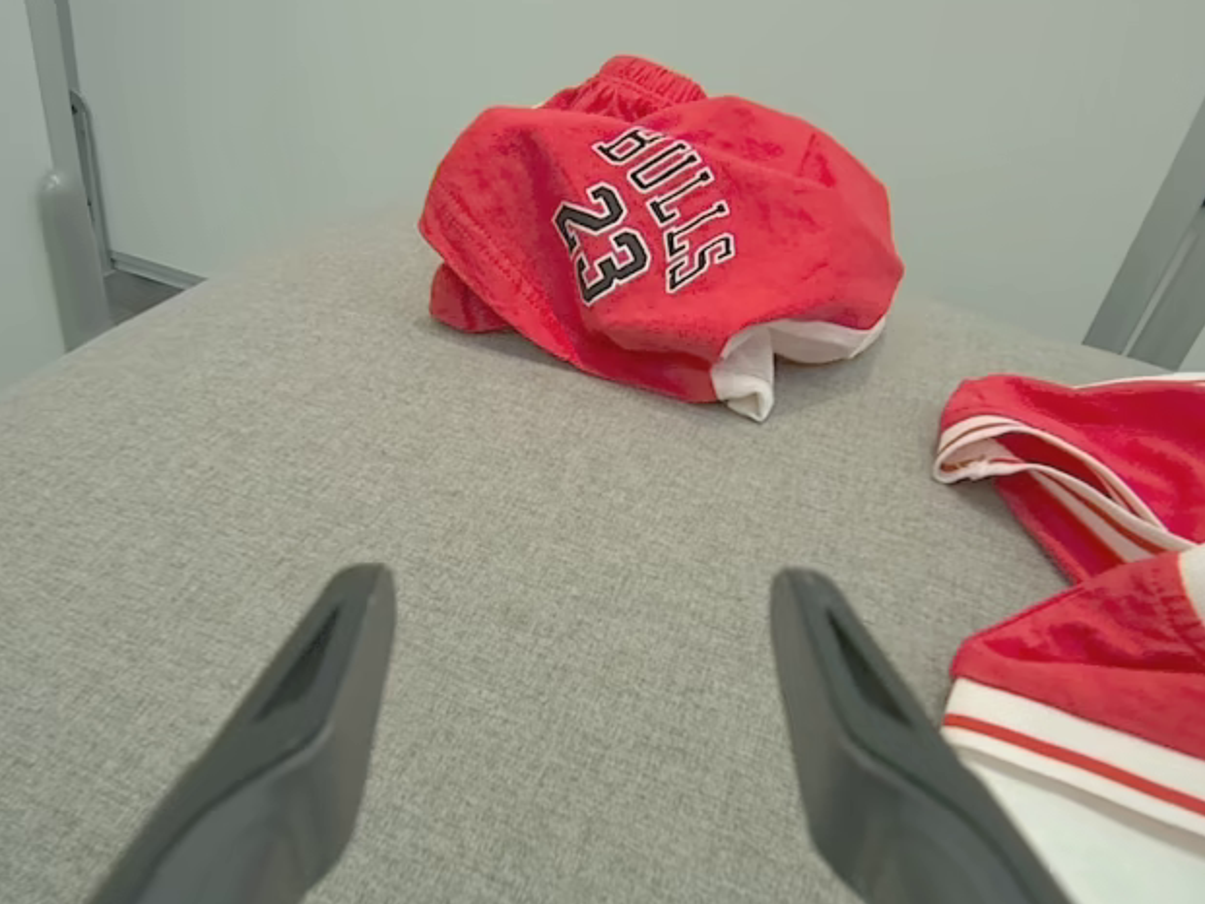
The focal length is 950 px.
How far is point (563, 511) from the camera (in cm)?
28.5
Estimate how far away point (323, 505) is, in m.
0.277
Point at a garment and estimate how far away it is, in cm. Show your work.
Position in the image: (652, 226)
Opposite edges: (444, 158), (887, 307)
Span in pixels = sqrt((887 - 444)**2 + (307 - 158)**2) = 467 px
Real span ~ 16.8 cm
Depth = focal length * real span / span in pixels = 950 * 16.8 / 467 = 34.2 cm
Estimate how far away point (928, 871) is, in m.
0.071
